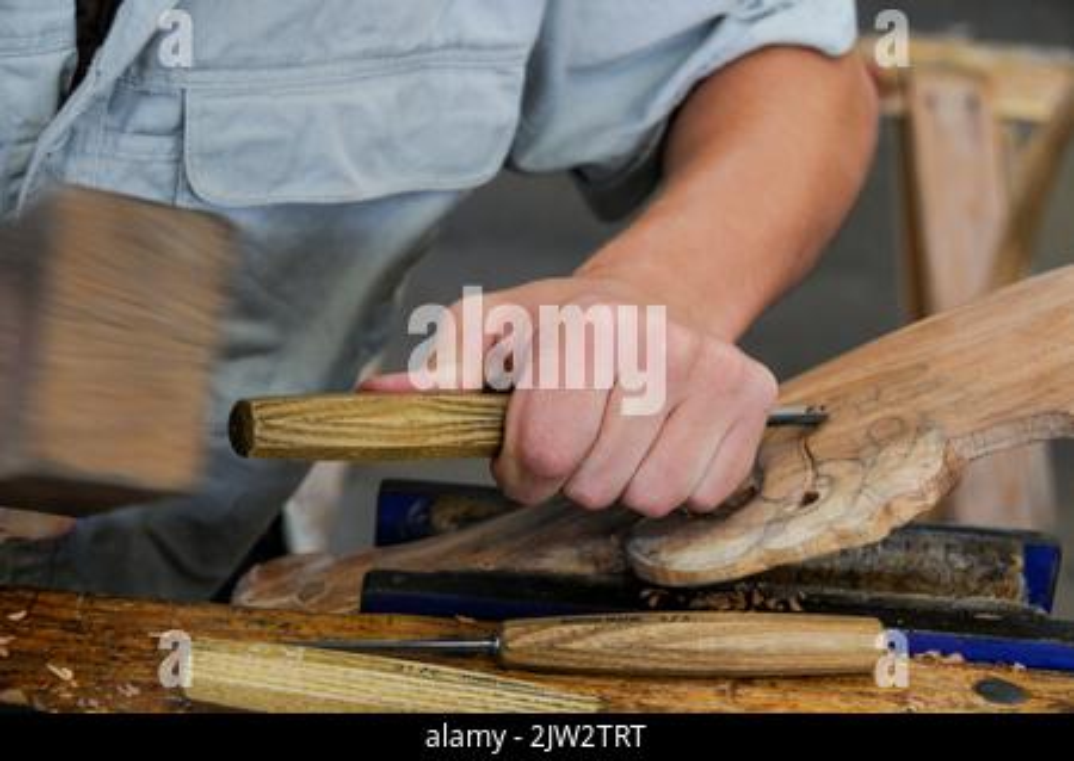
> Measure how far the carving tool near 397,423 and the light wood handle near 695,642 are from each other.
About 13.2 centimetres.
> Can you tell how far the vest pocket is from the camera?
About 109.1 centimetres.
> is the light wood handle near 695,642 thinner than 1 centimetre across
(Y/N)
N.
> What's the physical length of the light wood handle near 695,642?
About 13.4 centimetres.
